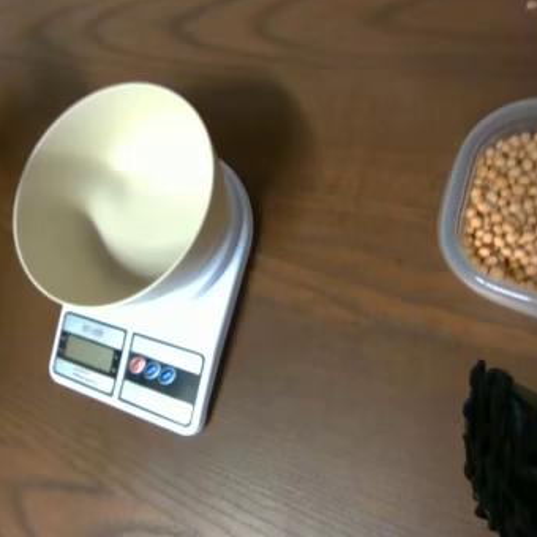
<question>I need the distance from the fingertips to the display at (x=84, y=352). (Unit: cm)</question>
<answer>35.6 cm</answer>
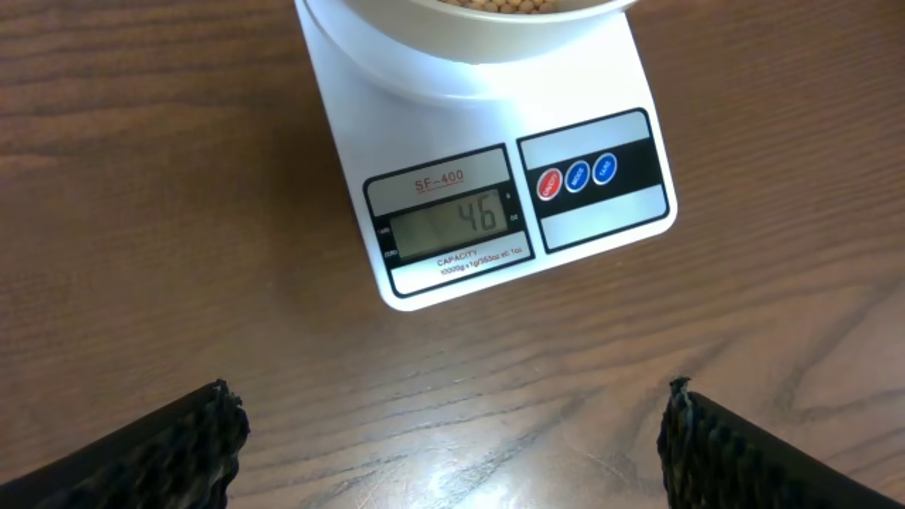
<question>I need the distance from the fingertips to the scale at (x=504, y=161). (Unit: cm)</question>
<answer>14.0 cm</answer>
